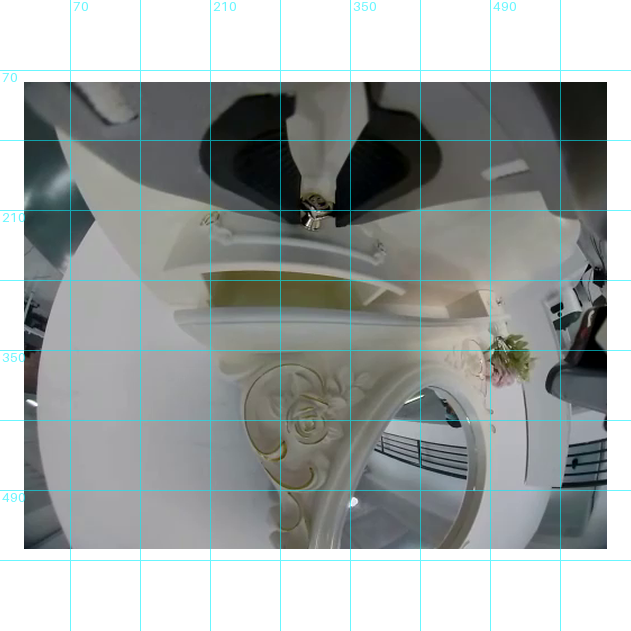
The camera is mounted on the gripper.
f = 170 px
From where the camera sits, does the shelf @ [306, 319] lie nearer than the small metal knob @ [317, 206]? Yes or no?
no
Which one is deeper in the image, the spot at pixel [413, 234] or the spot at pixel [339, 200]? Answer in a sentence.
Depth comparison of the spot at pixel [339, 200] and the spot at pixel [413, 234]: the farther is the spot at pixel [413, 234].
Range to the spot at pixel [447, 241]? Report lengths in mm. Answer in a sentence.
The spot at pixel [447, 241] has a depth from the camera of 170 mm.
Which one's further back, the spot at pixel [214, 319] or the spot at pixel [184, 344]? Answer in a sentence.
Checking the spot at pixel [214, 319] against the spot at pixel [184, 344], the farther from the camera turns out to be the spot at pixel [184, 344].
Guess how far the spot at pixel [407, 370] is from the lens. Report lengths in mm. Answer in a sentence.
Seen from the camera, the spot at pixel [407, 370] lies at a depth of 289 mm.
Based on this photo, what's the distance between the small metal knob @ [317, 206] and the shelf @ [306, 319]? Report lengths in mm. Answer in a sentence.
The estimated distance from the shelf @ [306, 319] to the small metal knob @ [317, 206] is 80 mm.
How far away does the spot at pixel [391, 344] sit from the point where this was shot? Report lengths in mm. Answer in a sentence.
From where the picture was taken, the spot at pixel [391, 344] is about 311 mm away.
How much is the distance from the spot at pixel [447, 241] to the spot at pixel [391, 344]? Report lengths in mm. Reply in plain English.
Straight-line distance, the spot at pixel [447, 241] to the spot at pixel [391, 344]: 206 mm.
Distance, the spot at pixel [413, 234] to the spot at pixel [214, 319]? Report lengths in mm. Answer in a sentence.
The actual distance between the spot at pixel [413, 234] and the spot at pixel [214, 319] is close to 206 mm.
